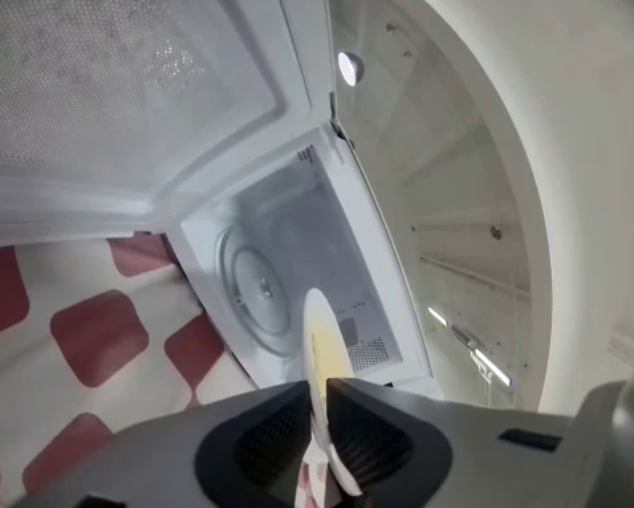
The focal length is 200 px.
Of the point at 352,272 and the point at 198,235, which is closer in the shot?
the point at 198,235

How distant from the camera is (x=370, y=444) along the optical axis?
59mm

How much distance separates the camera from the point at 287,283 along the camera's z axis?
478 millimetres

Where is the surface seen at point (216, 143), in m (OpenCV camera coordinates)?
(-0.082, -0.094, 0.149)

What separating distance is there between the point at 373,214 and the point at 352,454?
19.1 centimetres

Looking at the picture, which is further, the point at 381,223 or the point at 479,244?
the point at 479,244

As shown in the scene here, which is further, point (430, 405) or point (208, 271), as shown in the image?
point (208, 271)

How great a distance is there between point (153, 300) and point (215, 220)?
147mm

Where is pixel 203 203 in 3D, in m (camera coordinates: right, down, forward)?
(-0.127, -0.060, 0.208)

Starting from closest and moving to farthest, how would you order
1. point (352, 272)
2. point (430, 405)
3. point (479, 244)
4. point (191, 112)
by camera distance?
1. point (430, 405)
2. point (191, 112)
3. point (352, 272)
4. point (479, 244)

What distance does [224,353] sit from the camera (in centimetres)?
24.8

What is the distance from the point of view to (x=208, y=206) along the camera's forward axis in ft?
0.732

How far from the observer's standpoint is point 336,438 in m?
0.082

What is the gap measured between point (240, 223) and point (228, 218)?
0.040 meters

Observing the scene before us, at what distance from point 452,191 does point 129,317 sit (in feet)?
11.263

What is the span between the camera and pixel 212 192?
0.201 metres

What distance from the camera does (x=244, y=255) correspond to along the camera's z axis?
1.085ft

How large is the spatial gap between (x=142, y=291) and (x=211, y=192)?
132 millimetres

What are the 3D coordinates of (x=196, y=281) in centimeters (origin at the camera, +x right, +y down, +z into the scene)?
(-14.9, 3.2, 22.4)

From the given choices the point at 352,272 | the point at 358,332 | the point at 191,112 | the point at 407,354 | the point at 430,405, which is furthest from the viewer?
the point at 352,272

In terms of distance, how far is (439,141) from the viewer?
7.938 ft

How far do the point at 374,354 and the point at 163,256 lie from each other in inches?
12.64

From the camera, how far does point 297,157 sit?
0.699ft
